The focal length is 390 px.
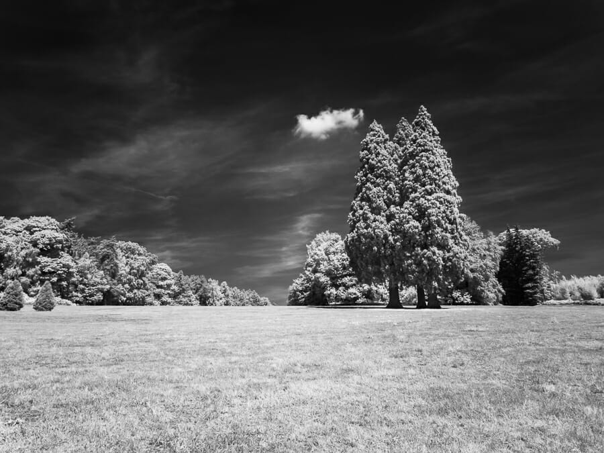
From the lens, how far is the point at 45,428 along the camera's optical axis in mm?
5590

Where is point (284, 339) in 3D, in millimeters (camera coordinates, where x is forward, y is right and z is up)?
(14672, -675, -4279)

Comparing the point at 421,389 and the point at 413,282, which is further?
the point at 413,282

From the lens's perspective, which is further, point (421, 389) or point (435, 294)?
point (435, 294)

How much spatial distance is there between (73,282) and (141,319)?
35822 mm

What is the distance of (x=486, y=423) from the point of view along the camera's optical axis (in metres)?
5.64

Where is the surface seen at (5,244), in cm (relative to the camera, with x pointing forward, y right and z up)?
(4828, -3708, -226)

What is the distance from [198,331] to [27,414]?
491 inches

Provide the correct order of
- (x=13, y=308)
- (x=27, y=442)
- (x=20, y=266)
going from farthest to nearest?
1. (x=20, y=266)
2. (x=13, y=308)
3. (x=27, y=442)

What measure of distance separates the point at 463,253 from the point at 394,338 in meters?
25.5

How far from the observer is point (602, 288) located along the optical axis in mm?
54969

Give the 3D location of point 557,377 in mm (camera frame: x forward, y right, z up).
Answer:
(8031, 5304, -3137)

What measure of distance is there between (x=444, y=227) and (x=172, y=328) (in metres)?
27.0

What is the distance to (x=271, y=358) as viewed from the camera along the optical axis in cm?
1067

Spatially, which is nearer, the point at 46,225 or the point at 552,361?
the point at 552,361

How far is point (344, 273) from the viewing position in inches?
2424

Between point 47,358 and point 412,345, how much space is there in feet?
36.1

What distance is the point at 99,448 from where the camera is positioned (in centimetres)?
493

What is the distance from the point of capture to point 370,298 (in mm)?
62250

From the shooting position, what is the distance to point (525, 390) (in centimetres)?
723

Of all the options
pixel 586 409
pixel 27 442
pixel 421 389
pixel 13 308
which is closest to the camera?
pixel 27 442

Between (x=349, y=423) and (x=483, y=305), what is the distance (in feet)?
159

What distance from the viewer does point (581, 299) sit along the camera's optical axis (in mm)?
56000
